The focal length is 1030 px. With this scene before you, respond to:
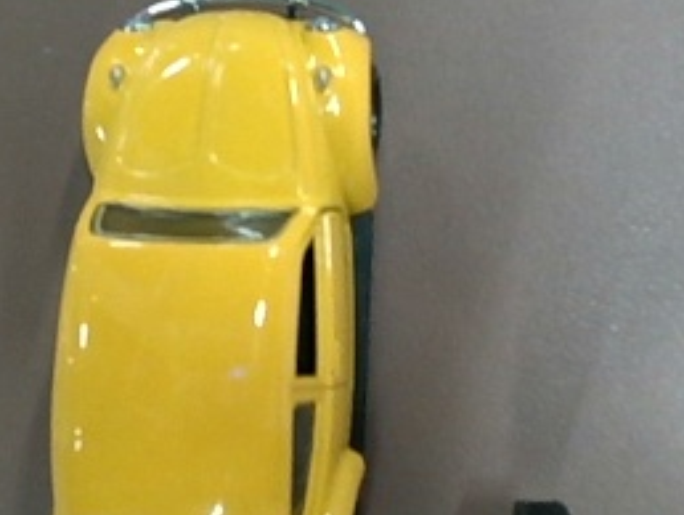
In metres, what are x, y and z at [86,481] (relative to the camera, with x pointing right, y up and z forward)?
(-0.035, -0.030, 0.142)

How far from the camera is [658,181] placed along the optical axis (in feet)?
0.54

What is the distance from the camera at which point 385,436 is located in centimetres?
16.9

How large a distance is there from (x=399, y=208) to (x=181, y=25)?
0.05 metres

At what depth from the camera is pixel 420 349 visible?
6.65 inches

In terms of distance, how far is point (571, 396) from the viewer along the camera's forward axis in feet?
0.54

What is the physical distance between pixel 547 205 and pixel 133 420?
73 millimetres

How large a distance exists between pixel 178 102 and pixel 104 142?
1.5 cm

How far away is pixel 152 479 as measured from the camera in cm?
14.0

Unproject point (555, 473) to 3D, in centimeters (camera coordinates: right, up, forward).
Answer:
(3.2, -3.3, 16.5)

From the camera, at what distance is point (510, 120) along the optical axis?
168mm

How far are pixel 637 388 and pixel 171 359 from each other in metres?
0.07

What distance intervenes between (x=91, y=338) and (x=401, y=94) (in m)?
0.07

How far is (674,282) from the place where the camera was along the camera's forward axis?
16.3 centimetres

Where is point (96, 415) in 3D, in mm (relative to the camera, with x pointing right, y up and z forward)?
(-34, -21, 142)

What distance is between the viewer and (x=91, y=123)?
0.521 feet

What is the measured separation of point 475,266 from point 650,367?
0.03 m

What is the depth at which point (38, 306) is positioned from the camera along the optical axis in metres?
0.18
